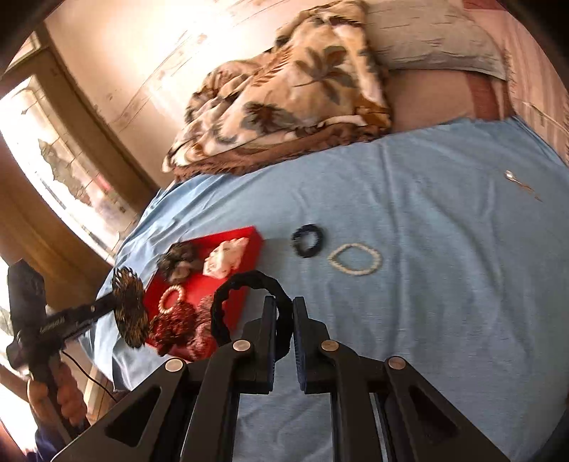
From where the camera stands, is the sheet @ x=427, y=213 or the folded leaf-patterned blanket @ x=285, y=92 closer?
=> The sheet
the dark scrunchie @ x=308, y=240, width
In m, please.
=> 0.052 m
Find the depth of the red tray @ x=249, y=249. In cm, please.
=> 33.7 cm
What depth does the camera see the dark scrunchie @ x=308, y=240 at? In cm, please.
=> 33.2 cm
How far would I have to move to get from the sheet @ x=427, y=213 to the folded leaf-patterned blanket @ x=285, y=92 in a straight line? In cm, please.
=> 39.5 cm
